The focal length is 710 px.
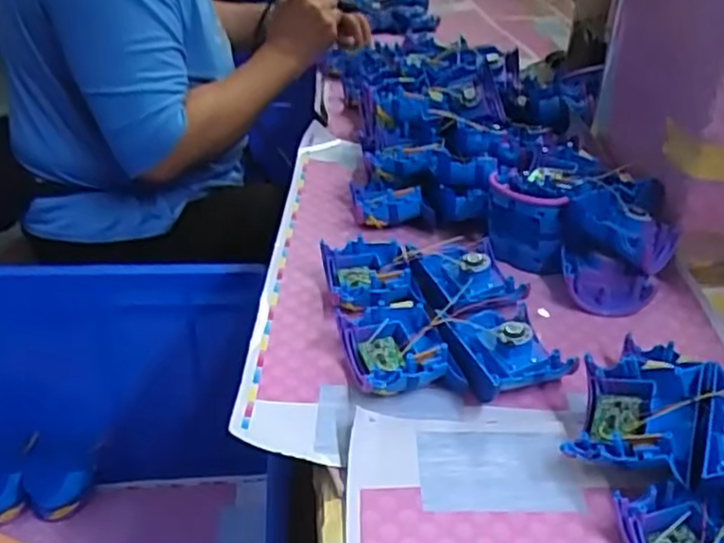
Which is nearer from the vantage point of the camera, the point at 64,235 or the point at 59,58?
the point at 59,58

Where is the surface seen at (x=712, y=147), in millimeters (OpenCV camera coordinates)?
(314, -111, 618)

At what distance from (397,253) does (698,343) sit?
27.8 centimetres

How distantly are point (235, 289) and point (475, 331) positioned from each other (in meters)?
0.418

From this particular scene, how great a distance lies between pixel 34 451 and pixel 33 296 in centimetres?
21.9

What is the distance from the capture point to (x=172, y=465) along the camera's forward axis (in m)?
0.984

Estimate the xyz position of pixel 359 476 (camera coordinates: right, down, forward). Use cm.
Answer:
(-0.2, 13.7, 47.1)

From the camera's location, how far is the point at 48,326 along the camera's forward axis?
2.926 ft

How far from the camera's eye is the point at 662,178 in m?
0.663

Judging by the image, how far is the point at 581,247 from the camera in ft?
2.146

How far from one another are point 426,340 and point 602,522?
187 mm

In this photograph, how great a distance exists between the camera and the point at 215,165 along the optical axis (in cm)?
106.0

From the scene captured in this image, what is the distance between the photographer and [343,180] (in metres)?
0.837

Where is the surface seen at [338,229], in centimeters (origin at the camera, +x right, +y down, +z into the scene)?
(-2.4, -4.3, 74.5)

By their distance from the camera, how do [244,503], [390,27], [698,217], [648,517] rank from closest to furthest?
1. [648,517]
2. [698,217]
3. [244,503]
4. [390,27]

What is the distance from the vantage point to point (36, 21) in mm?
848

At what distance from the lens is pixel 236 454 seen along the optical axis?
979mm

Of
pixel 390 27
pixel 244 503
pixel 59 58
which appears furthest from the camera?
pixel 390 27

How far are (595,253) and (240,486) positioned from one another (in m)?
0.622

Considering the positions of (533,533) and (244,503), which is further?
(244,503)

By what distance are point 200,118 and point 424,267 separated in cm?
54.5

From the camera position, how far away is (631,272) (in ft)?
2.059

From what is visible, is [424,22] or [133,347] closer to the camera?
[133,347]
